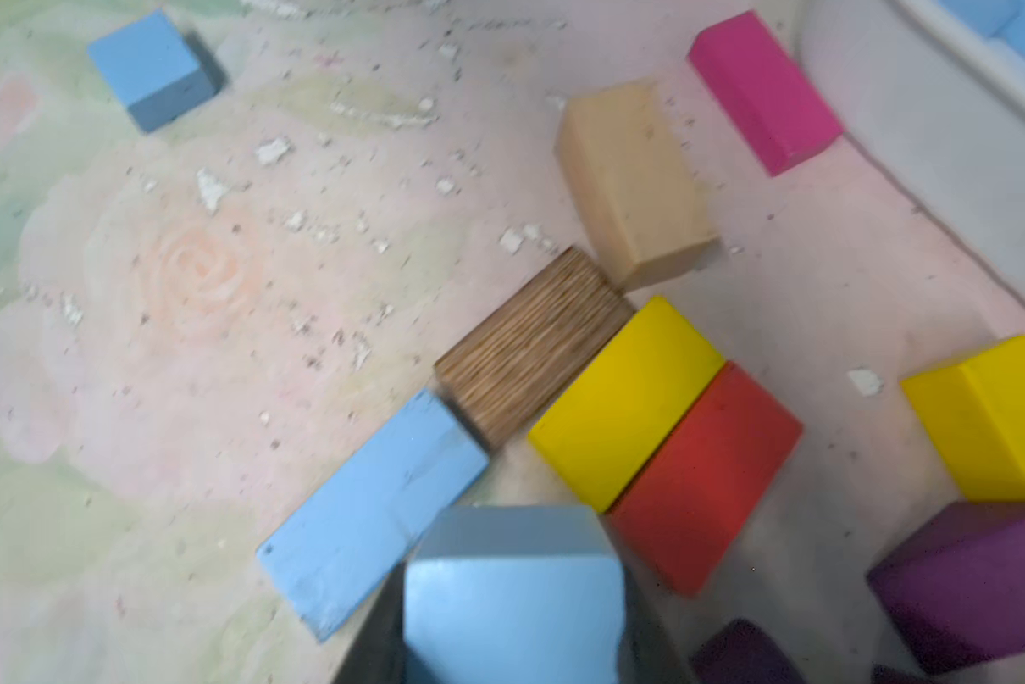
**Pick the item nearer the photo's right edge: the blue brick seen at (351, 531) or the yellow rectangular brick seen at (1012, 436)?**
the yellow rectangular brick

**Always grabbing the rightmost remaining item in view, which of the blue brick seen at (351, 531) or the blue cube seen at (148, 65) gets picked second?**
the blue cube

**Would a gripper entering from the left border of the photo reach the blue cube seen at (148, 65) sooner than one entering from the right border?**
yes

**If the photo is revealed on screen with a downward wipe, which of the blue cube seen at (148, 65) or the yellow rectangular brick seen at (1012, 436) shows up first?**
the blue cube

